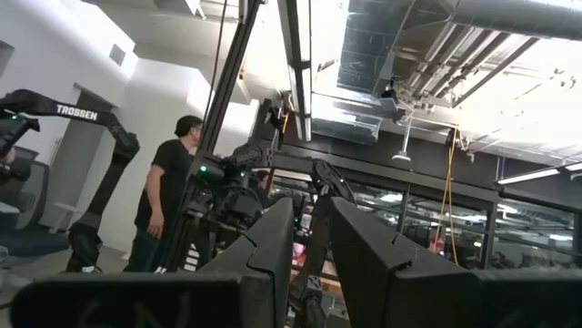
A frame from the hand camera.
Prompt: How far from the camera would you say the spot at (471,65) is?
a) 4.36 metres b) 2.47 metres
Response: b) 2.47 metres

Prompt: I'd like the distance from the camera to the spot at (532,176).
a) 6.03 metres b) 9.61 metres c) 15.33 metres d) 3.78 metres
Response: d) 3.78 metres

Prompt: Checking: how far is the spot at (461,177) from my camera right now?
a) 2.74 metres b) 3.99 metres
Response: b) 3.99 metres

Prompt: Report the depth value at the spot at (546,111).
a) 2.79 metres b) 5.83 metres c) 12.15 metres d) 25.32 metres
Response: a) 2.79 metres

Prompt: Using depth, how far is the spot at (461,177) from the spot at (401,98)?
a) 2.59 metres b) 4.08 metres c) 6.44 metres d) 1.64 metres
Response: d) 1.64 metres

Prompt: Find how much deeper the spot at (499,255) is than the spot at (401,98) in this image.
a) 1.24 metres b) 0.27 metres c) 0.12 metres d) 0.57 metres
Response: d) 0.57 metres

